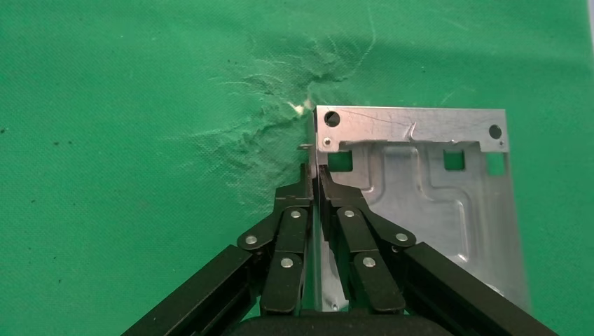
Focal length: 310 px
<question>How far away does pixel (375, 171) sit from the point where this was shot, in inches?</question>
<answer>6.5 in</answer>
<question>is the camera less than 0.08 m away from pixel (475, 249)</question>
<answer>No</answer>
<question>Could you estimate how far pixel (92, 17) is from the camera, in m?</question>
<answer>0.165 m</answer>
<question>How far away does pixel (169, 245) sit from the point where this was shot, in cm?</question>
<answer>15.9 cm</answer>
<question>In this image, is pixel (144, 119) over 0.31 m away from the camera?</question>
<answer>No</answer>
